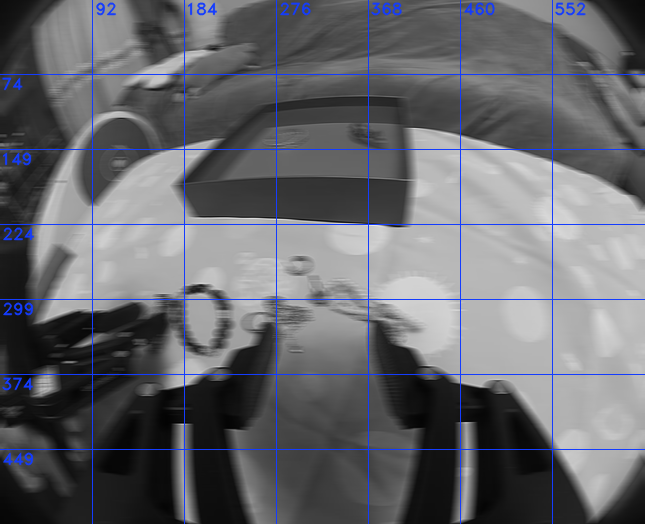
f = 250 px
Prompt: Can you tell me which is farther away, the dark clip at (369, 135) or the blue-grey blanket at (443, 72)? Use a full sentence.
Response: Between the blue-grey blanket at (443, 72) and the dark clip at (369, 135), the one that lies farther from the camera is the blue-grey blanket.

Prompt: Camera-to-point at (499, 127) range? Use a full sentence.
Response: The depth of the point at (499, 127) is 55.4 cm.

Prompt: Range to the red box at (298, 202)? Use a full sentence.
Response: The red box at (298, 202) lies at roughly 21.7 cm from the camera.

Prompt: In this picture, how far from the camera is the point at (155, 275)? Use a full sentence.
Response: The point at (155, 275) is at a depth of 22.4 cm.

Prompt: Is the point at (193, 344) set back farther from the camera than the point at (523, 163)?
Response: no

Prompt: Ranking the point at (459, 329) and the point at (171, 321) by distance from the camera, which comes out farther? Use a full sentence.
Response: Checking the point at (459, 329) against the point at (171, 321), the farther from the camera turns out to be the point at (171, 321).

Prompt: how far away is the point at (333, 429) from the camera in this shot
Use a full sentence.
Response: The distance between the lens and the point at (333, 429) is 12.4 cm.

